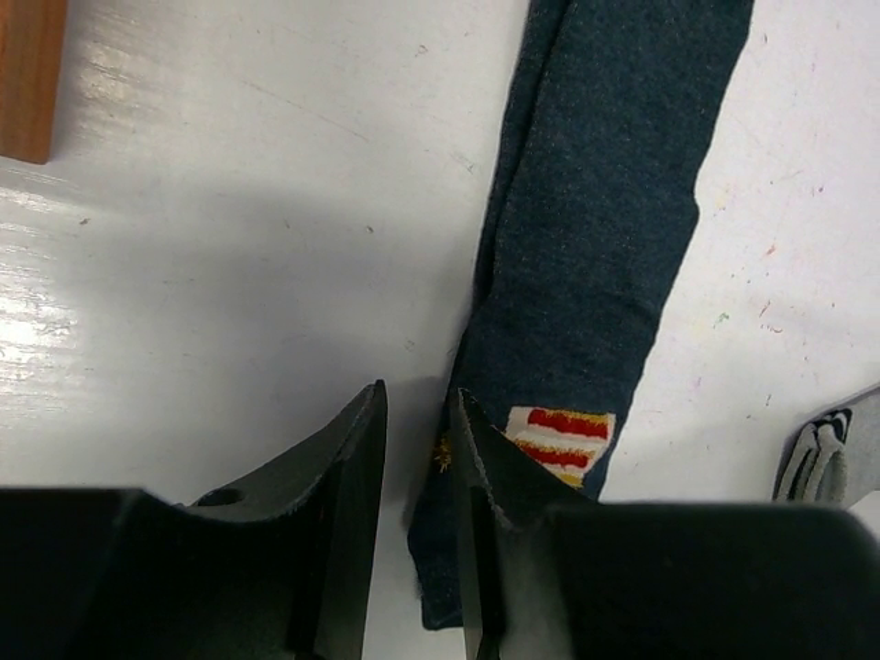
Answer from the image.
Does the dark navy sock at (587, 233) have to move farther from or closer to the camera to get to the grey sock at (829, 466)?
farther
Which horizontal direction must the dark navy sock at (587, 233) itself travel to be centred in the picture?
left
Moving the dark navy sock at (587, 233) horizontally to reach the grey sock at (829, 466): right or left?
right
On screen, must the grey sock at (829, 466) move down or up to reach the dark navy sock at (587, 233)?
up
